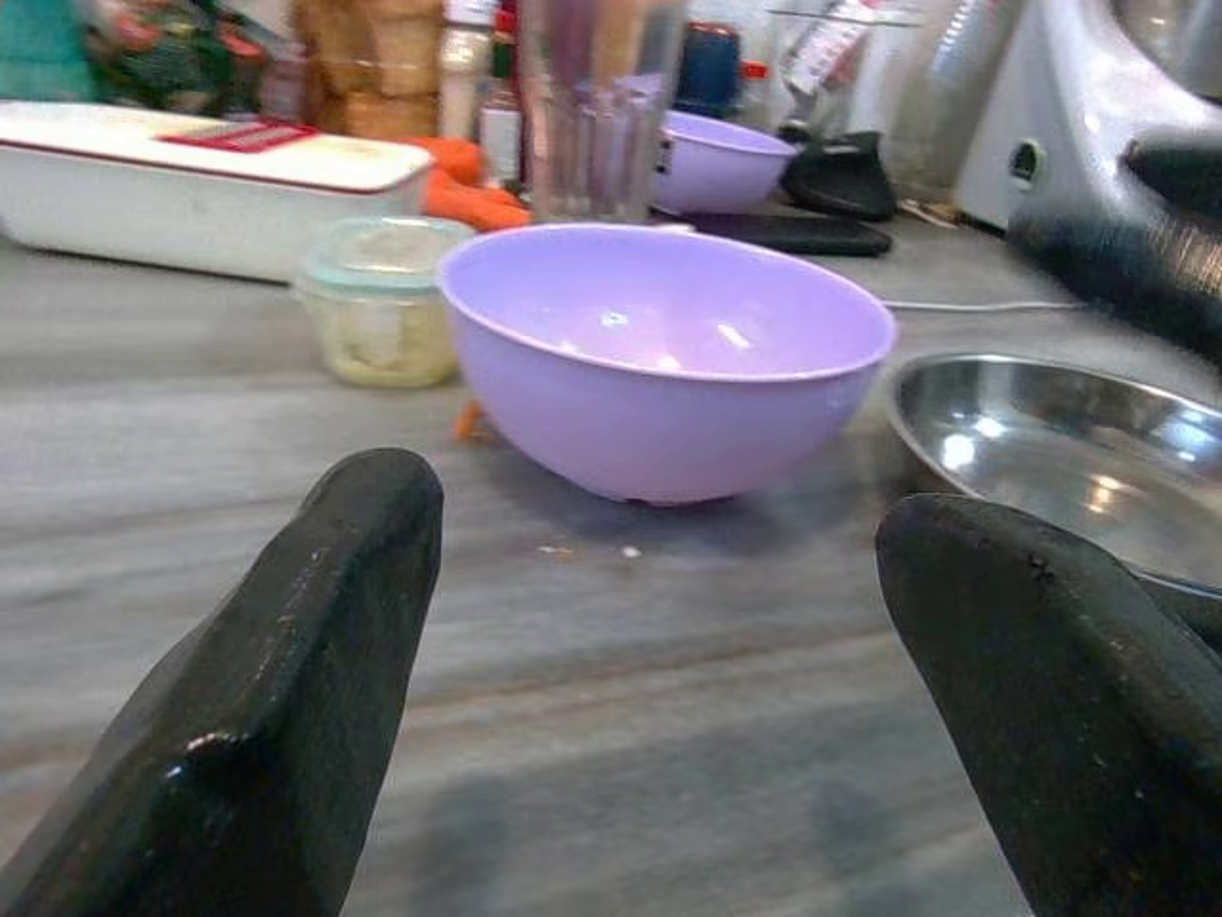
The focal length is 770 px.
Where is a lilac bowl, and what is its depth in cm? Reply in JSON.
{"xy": [659, 352], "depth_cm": 29.5}
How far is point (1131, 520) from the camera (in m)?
0.26
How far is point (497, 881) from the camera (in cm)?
13.4
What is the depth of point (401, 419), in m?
0.27
